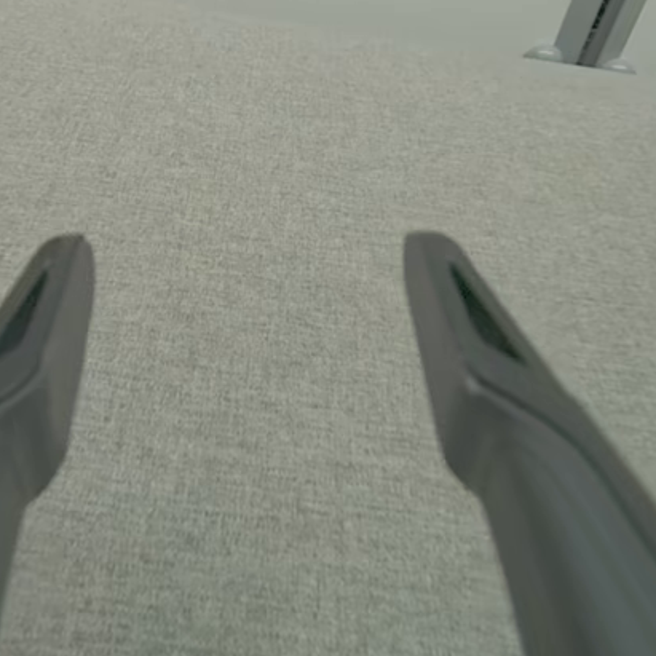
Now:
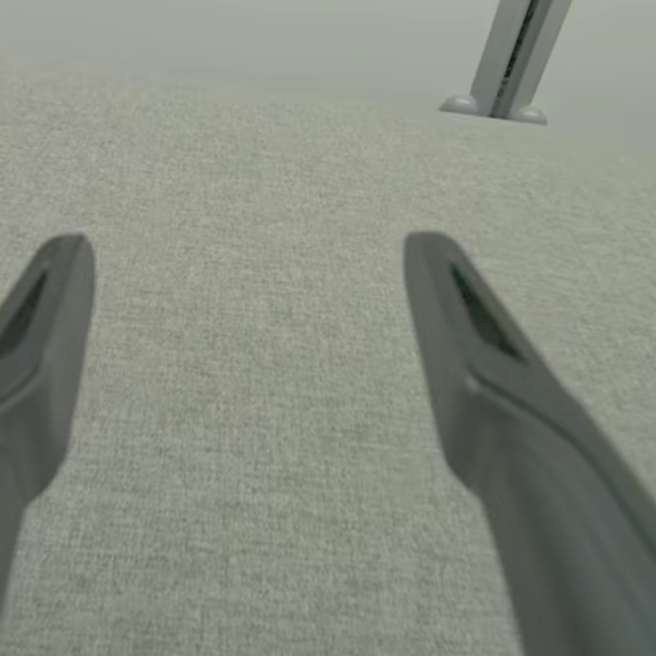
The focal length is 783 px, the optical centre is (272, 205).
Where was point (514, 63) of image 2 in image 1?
[604, 13]
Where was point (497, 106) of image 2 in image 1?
[584, 57]
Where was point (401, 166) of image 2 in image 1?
[502, 114]
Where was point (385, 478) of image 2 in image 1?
hidden
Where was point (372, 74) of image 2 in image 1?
[451, 22]
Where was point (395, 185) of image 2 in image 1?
[497, 134]
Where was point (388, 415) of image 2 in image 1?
hidden
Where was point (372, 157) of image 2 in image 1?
[471, 104]
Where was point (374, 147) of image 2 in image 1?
[472, 94]
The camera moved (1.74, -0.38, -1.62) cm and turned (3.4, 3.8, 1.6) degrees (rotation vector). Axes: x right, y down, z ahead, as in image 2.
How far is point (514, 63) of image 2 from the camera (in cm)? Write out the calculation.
Match in image 1: (604, 13)
Lens distortion: small
With the camera's turn undone = (604, 13) rotated by (-3.4, -3.8, -1.6) degrees = (536, 58)
Disparity in x = 536 − 514 = 22 px
Pixels from centre = 536 − 272 = 264 px
Depth = (focal length × move right − pixels from centre × move ahead) ÷ disparity = (783 × 1.74 − 264 × (-1.62)) ÷ 22 = (1362.42 − (-427.68)) ÷ 22 = 1790.1 ÷ 22 = 81.4 cm
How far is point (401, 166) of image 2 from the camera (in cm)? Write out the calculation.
Match in image 1: (502, 114)
Lens distortion: small
With the camera's turn undone = (502, 114) rotated by (-3.4, -3.8, -1.6) degrees = (444, 156)
Disparity in x = 444 − 401 = 43 px
Pixels from centre = 444 − 272 = 172 px
Depth = (focal length × move right − pixels from centre × move ahead) ÷ disparity = (783 × 1.74 − 172 × (-1.62)) ÷ 43 = (1362.42 − (-278.64)) ÷ 43 = 1641.06 ÷ 43 = 38.2 cm
